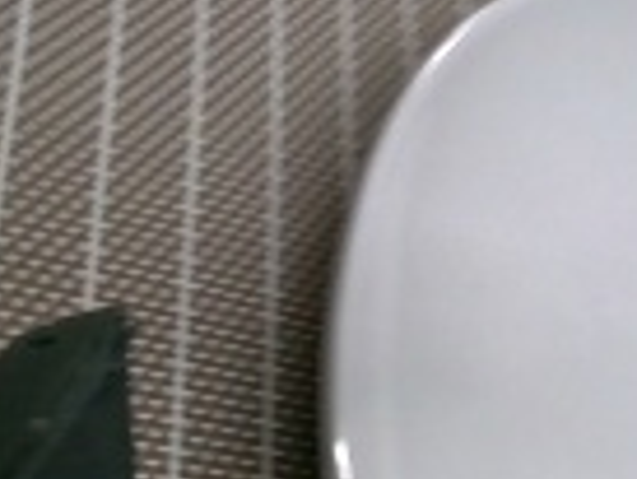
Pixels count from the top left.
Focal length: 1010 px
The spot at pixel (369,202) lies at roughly 4.8 inches from the camera.
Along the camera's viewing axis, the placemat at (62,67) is 5.5 inches out.
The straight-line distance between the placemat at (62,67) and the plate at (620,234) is 3.9 inches.
